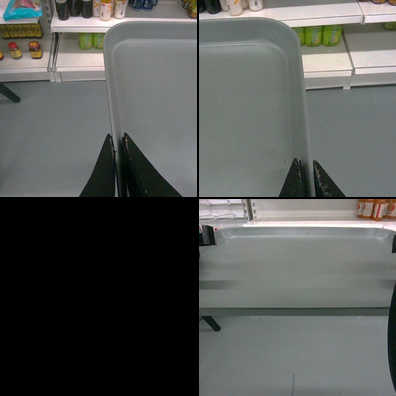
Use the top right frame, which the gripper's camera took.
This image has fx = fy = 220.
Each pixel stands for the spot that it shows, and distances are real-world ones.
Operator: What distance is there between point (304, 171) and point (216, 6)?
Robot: 44.9 in.
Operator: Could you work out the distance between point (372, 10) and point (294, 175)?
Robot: 43.8 in.
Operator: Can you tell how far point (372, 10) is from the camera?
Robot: 41.5 in.
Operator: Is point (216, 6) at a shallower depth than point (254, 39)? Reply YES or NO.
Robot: NO.
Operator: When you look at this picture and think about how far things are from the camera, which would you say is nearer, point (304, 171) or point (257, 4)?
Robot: Point (304, 171).
